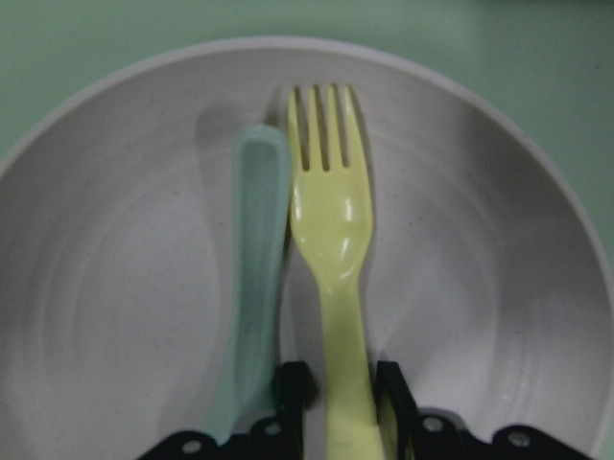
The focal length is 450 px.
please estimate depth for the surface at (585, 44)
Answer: Close to 141 millimeters.
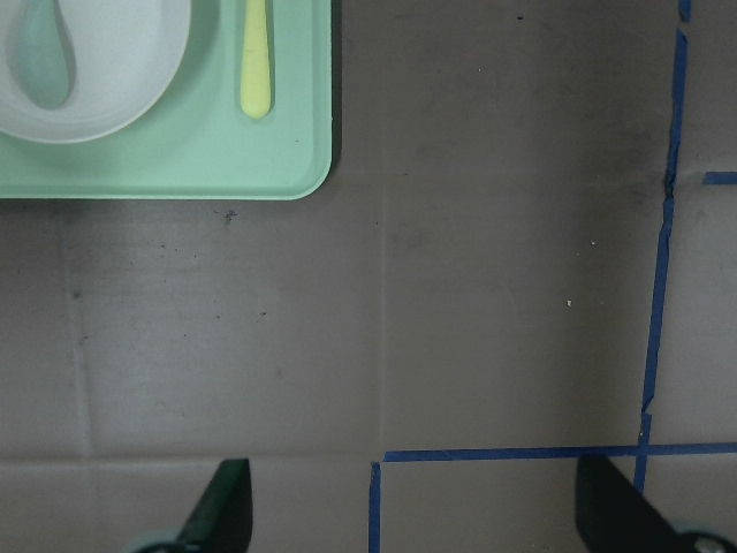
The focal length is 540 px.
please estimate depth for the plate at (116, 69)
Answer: Close to 396 millimeters.
